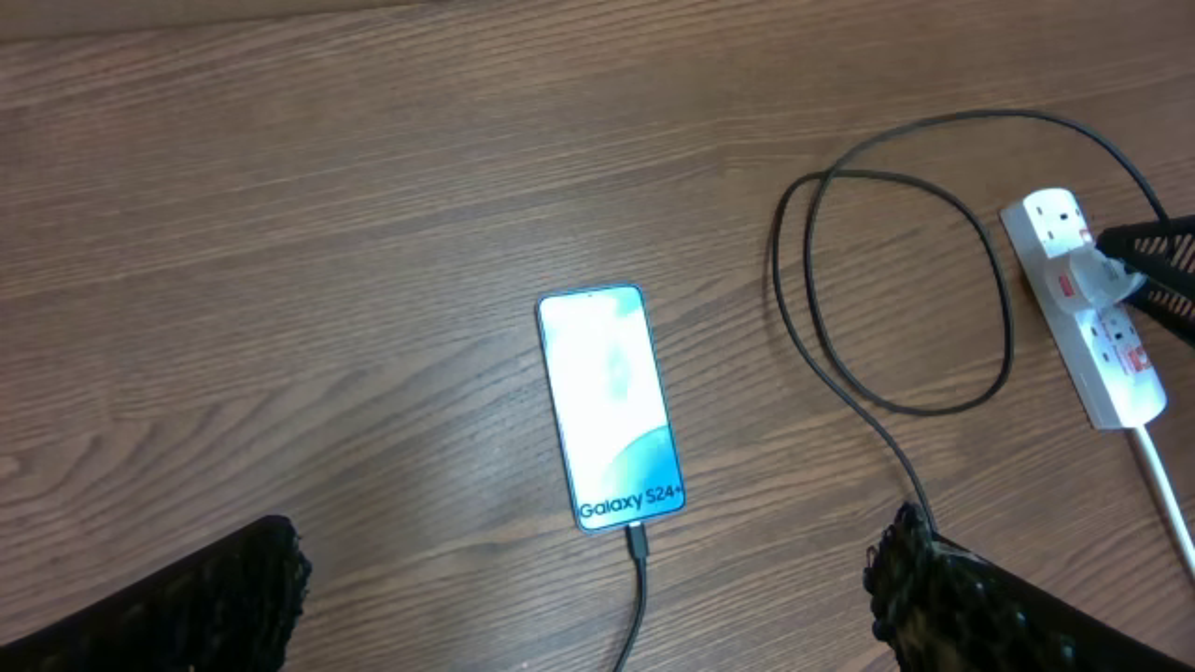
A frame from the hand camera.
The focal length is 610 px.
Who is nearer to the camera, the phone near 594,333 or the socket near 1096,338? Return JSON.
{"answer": "phone"}

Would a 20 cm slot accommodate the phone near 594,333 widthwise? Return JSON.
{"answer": true}

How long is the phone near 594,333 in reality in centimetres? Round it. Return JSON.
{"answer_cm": 16}

